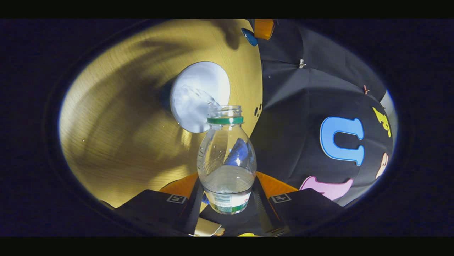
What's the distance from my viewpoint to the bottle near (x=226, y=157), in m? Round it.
0.10 m
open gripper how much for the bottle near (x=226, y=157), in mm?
56 mm
